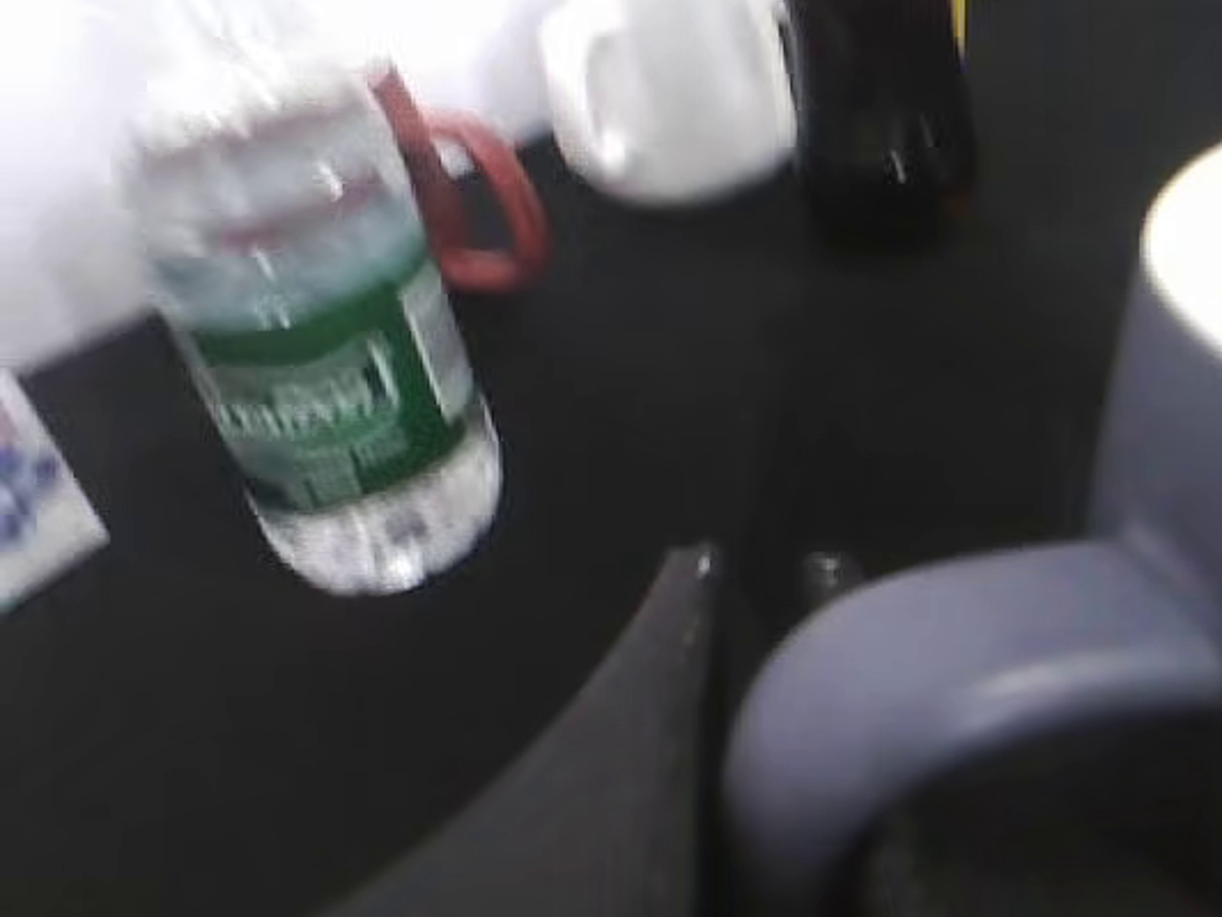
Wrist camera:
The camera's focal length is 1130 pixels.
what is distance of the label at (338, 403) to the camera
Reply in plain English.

Relative to the camera, the label at (338, 403) sits at a depth of 0.244 m.

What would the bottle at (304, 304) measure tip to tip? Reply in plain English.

The estimated length of the bottle at (304, 304) is 0.132 m.

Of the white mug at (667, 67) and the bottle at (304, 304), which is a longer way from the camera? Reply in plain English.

From the camera's viewpoint, the farther of the white mug at (667, 67) and the bottle at (304, 304) is the white mug.

